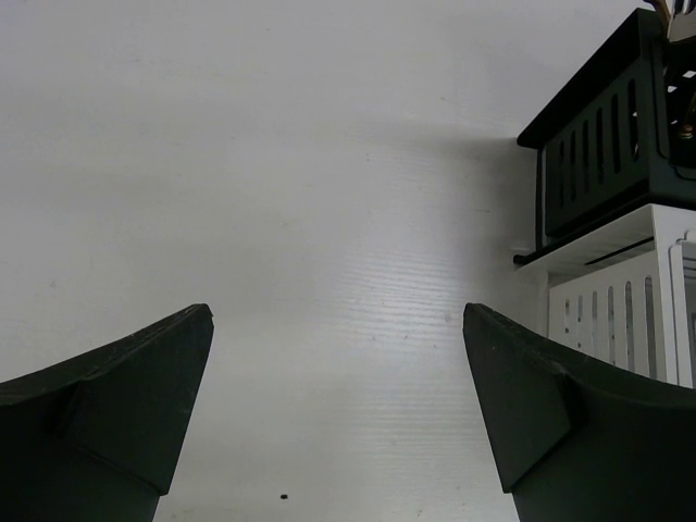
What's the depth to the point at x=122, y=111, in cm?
30.8 cm
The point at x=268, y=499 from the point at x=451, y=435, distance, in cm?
12.3 cm
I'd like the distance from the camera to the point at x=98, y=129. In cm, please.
30.3 cm
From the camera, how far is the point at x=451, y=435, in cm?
28.0 cm
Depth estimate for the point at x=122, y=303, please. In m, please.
0.275 m
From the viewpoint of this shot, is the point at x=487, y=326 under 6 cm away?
No
